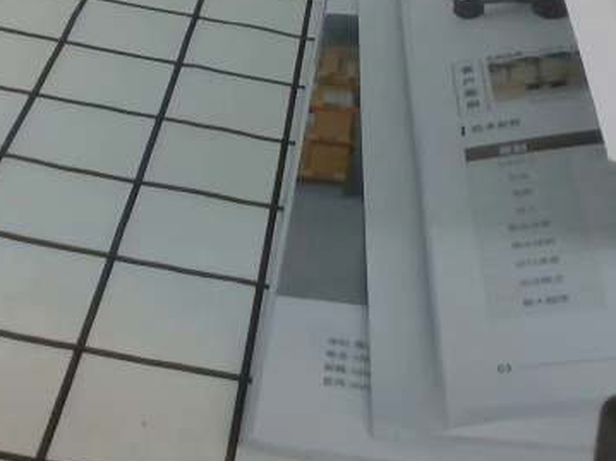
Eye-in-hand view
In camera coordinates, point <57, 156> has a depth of three hundred sixty-eight millimetres.
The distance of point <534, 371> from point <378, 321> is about fifty millimetres.
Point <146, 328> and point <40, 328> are thirty-one millimetres apart.
